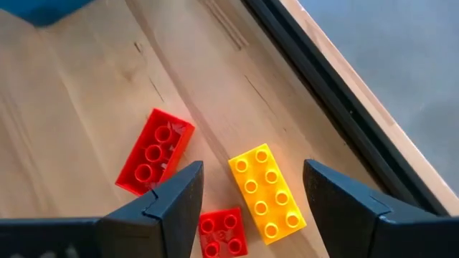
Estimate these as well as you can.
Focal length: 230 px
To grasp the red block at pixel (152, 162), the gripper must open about 3.5 centimetres.
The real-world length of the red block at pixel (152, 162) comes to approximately 6.3 centimetres.
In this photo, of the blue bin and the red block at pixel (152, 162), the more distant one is the blue bin.
